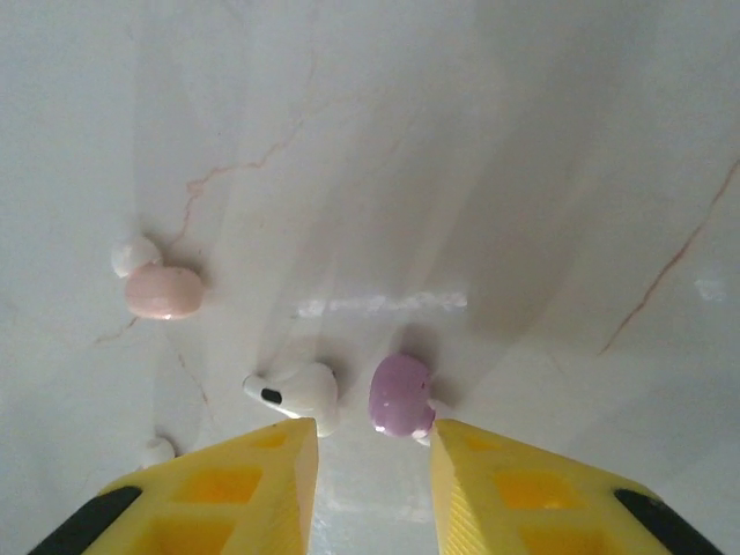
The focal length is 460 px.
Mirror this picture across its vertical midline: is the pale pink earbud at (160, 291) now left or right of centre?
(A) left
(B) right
B
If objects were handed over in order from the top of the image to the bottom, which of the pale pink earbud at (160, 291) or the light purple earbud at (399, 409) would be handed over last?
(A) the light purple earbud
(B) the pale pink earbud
A
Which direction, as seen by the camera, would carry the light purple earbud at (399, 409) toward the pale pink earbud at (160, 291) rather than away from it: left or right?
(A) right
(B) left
B
